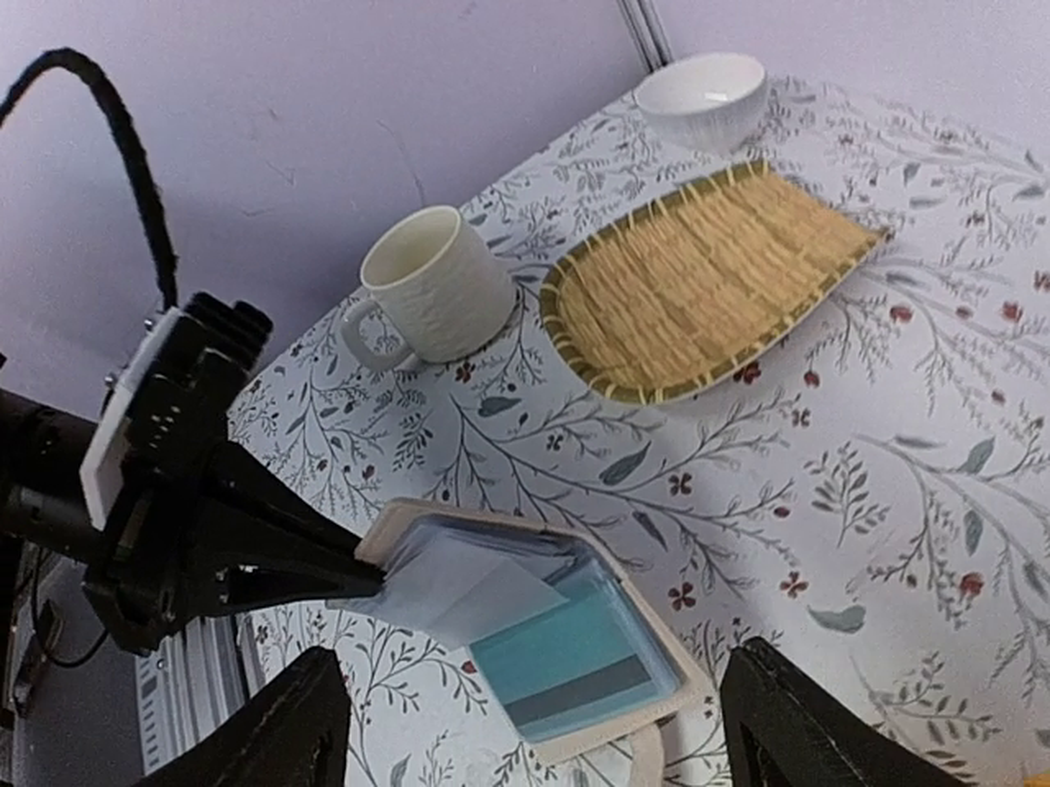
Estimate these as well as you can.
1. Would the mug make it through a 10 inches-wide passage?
Yep.
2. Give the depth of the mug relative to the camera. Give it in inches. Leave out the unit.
15
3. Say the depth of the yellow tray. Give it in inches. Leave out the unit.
14
